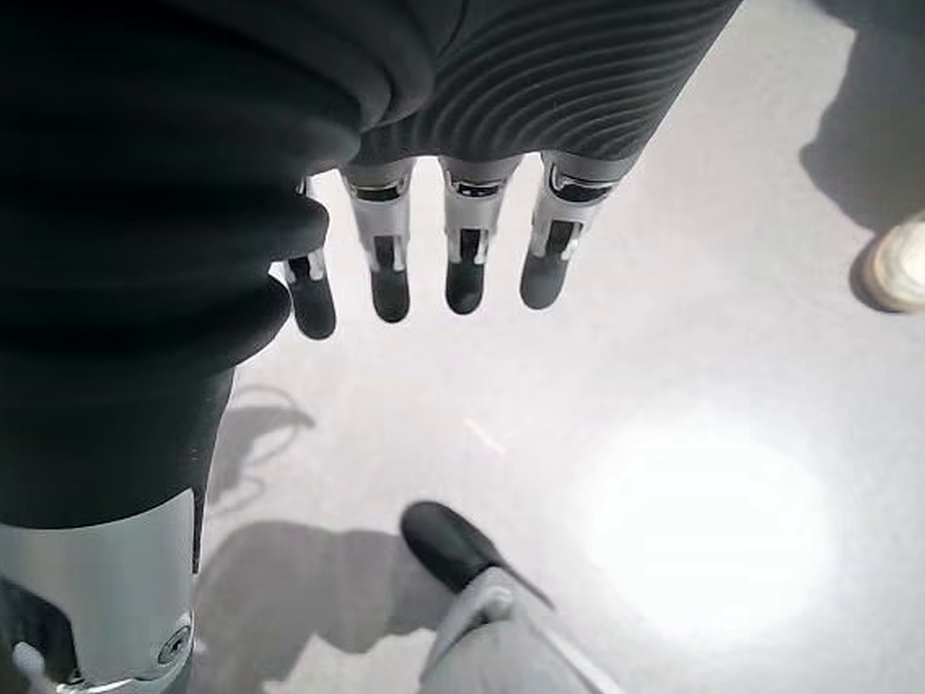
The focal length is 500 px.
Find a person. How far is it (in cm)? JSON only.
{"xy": [912, 263], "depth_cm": 48.9}
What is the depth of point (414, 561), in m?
0.552
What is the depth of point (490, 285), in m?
0.600
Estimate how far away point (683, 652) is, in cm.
49.5
